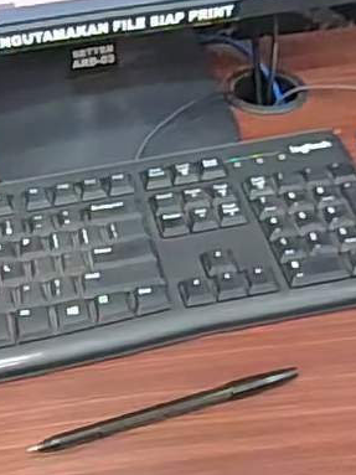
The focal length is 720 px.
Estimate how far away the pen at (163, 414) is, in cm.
39.0
